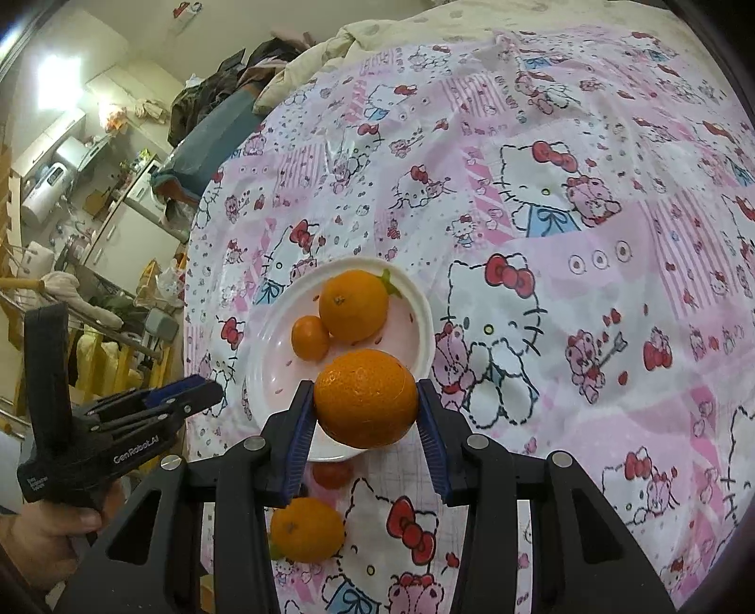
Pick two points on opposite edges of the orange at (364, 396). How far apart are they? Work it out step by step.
Real size ~ 3.9 cm
Opposite edges: (358, 349), (372, 447)
Apparent size = sqrt((372 - 358)**2 + (447 - 349)**2) = 99 px
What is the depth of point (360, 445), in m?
0.107
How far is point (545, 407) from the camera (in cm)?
16.1
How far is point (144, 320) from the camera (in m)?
1.760
